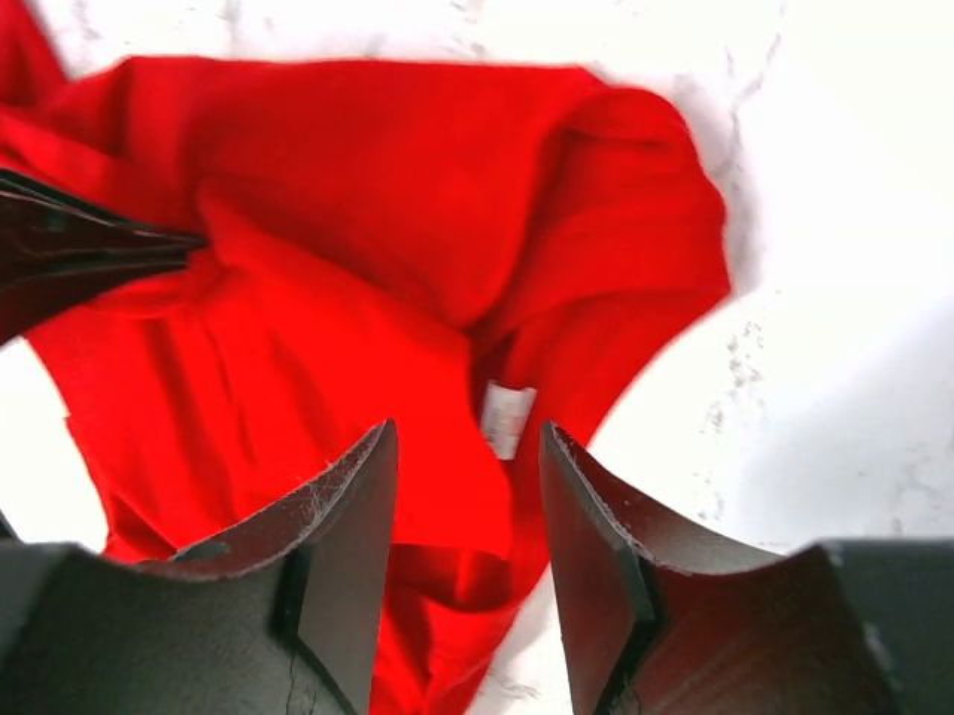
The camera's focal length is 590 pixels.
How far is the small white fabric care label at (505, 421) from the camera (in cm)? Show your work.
Real span ≈ 1.5 cm
Opposite edges: (481, 417), (525, 425)
Apparent span = sqrt((525 - 481)^2 + (425 - 417)^2) = 45 px
Depth = focal length * real span / apparent span = 590 * 1.5 / 45 = 19.7 cm
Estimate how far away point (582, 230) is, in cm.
17.7
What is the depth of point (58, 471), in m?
0.390
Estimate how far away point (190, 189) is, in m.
0.252
